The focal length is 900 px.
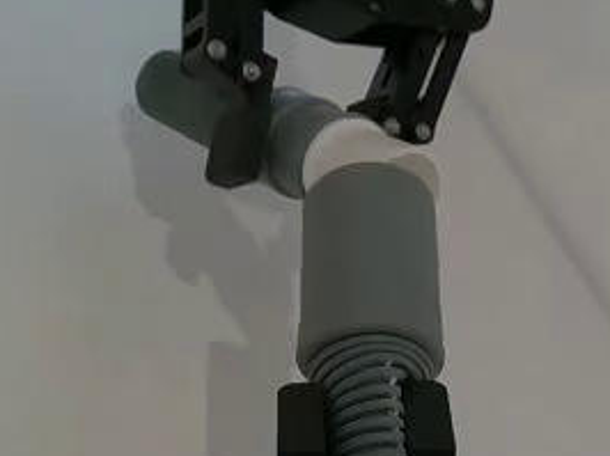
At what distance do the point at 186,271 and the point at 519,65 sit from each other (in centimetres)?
42.4

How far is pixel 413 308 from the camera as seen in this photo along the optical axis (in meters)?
0.173

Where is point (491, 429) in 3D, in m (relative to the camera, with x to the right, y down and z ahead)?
(0.088, 0.095, 0.415)

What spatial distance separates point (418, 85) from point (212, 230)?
14.2cm

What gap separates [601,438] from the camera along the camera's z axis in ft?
1.524

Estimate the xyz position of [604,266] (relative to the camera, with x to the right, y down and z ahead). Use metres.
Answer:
(0.201, 0.027, 0.601)

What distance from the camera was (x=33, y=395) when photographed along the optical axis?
0.262m

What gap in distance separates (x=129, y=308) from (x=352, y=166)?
5.25 inches

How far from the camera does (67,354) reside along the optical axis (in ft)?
0.910

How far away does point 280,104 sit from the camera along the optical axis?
0.743ft

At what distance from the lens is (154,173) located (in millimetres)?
363

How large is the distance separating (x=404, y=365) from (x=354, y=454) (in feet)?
0.066

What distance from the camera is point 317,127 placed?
212mm

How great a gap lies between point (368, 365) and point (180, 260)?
0.178 m

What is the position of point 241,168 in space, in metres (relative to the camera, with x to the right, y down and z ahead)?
(-0.015, -0.014, 0.224)

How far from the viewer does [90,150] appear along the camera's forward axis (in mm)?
351

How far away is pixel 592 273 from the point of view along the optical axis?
1.961 ft

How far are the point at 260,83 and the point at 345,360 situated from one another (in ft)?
0.267
